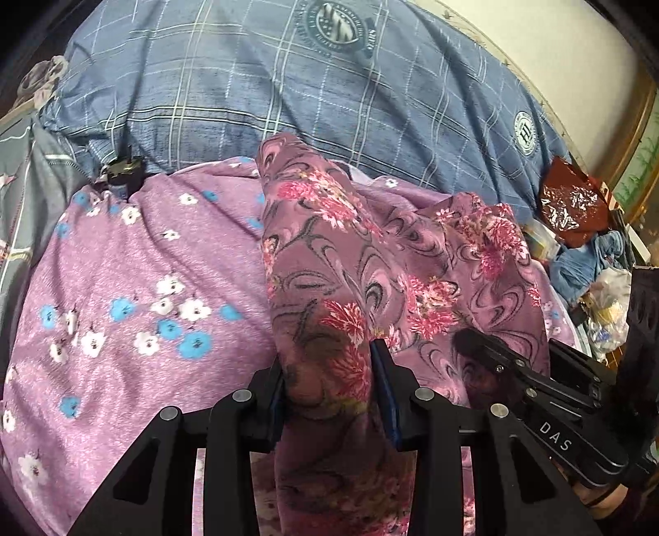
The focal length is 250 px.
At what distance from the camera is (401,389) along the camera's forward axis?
8.1 cm

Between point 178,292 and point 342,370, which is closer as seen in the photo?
point 342,370

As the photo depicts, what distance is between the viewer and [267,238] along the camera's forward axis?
0.126m

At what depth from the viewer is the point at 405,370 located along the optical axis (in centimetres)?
9.4

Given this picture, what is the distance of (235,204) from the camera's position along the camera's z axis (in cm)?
28.7

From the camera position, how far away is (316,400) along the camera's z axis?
0.285 feet

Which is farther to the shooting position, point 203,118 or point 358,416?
point 203,118

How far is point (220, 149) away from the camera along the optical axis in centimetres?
31.8

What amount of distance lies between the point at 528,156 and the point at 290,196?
0.751 metres

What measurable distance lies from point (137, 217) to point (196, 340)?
154 millimetres

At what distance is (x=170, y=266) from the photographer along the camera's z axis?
19.6cm

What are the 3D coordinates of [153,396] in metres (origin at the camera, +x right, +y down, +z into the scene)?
(-0.127, 0.080, 0.132)

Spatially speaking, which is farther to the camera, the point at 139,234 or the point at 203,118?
the point at 203,118

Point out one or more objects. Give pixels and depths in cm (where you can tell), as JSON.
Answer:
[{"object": "floral garment", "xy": [330, 289], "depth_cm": 11.0}, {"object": "clutter", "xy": [597, 264]}]

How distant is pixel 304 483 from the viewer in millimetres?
79

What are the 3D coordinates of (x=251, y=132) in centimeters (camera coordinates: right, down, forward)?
(-12.1, -22.3, 31.8)

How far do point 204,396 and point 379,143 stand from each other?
434 mm

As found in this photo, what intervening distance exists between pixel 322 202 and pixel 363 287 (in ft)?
0.177
